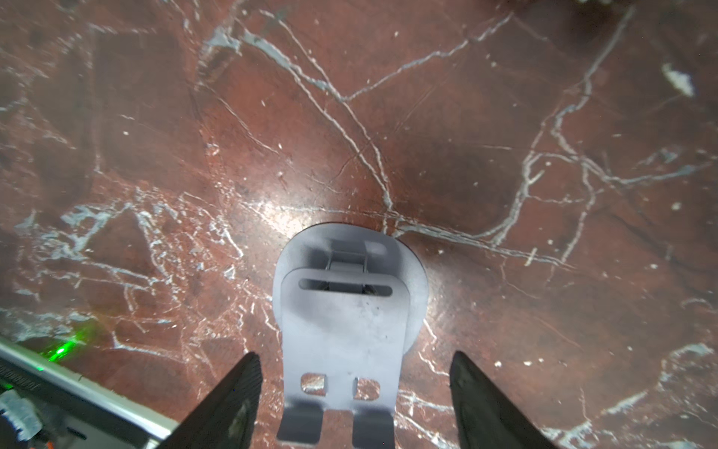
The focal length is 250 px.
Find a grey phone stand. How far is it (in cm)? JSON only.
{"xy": [341, 318], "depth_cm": 11.9}
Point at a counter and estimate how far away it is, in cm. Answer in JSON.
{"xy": [504, 155], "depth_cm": 10.8}
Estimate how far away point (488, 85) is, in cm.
10.1
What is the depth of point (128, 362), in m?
0.170
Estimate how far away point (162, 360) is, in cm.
16.6
